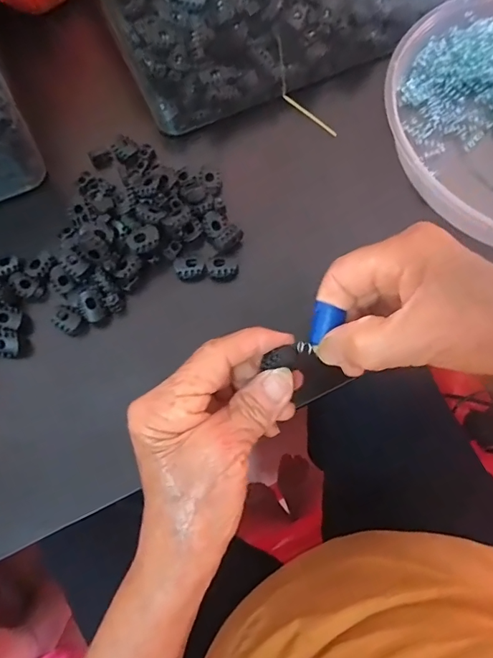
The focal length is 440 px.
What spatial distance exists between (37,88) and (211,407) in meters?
0.311

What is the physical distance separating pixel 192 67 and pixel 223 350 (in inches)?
9.32

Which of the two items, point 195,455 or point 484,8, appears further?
point 484,8

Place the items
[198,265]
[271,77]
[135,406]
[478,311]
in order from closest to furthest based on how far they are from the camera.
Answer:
[478,311]
[135,406]
[198,265]
[271,77]

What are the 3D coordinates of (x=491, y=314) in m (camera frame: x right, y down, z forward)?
(0.103, -0.006, 0.186)

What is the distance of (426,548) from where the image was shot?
33.5 centimetres

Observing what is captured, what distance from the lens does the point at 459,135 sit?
34.3 centimetres

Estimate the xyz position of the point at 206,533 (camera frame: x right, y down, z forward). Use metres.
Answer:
(-0.018, 0.092, 0.200)

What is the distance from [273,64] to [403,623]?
0.392m

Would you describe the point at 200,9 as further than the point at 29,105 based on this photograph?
No

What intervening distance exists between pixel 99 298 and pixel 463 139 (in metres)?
0.298

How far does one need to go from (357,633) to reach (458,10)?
45.2 cm

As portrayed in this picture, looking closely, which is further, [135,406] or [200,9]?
[200,9]

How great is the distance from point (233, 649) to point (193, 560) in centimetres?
16.0

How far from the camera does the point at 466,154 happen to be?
1.118 feet

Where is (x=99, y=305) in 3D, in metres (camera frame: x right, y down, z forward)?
(-0.098, -0.016, 0.295)

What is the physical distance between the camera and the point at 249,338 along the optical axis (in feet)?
0.726

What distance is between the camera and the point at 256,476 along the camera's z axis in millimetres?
967

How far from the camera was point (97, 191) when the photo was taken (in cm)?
32.4

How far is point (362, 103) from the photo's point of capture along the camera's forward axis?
362mm

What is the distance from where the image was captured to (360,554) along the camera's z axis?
33.3cm

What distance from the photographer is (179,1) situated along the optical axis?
0.328 m

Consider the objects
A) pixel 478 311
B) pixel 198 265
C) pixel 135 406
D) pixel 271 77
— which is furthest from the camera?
pixel 271 77
